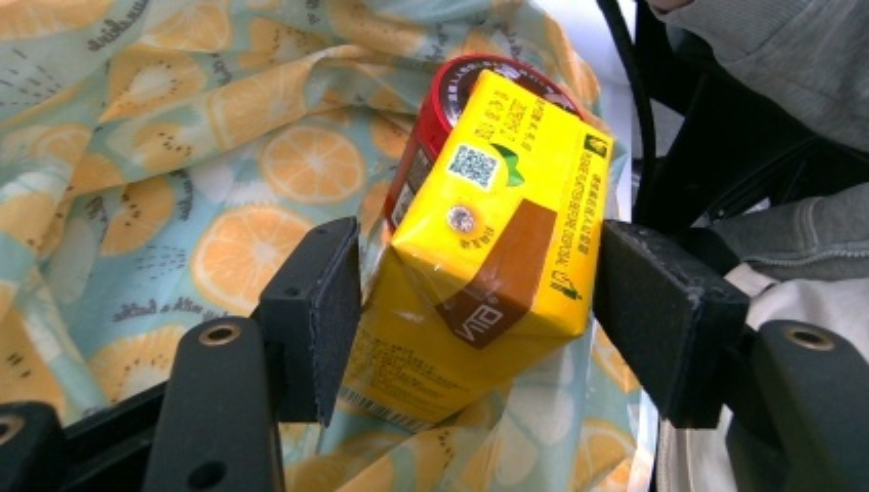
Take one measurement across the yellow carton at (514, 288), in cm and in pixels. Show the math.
True size ≈ 4.1 cm
Endpoints: (400, 225), (585, 327)
Size in the image = √((585 - 400)² + (327 - 225)²) = 211 px
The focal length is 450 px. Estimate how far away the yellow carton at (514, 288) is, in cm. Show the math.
Distance from the camera = focal length · true size / size in the image = 450 · 4.1 / 211 = 8.7 cm
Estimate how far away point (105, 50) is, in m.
0.12
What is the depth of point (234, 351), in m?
0.07
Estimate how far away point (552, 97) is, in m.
0.17
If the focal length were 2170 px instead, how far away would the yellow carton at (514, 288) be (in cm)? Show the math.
Distance from the camera = focal length · true size / size in the image = 2170 · 4.1 / 211 = 42.2 cm
